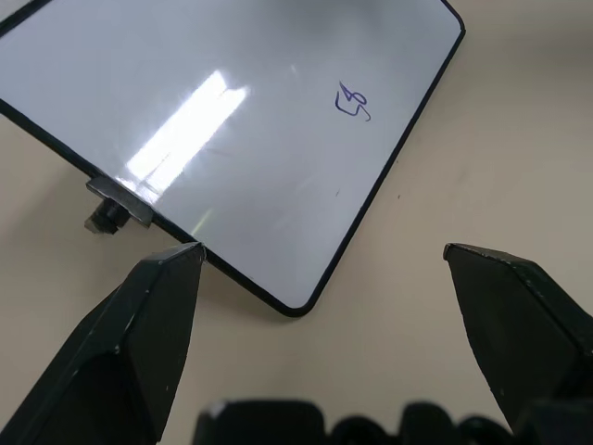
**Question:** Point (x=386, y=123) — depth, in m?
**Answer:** Approximately 0.221 metres.

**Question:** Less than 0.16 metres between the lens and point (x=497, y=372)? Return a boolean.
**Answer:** True

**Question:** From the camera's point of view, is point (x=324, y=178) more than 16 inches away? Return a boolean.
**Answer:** False

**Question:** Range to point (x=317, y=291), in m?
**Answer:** That's 0.188 metres.

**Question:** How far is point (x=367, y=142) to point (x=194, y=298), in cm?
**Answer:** Roughly 15.1 centimetres in a straight line.

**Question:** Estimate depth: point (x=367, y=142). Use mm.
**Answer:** I'd say 213 millimetres.

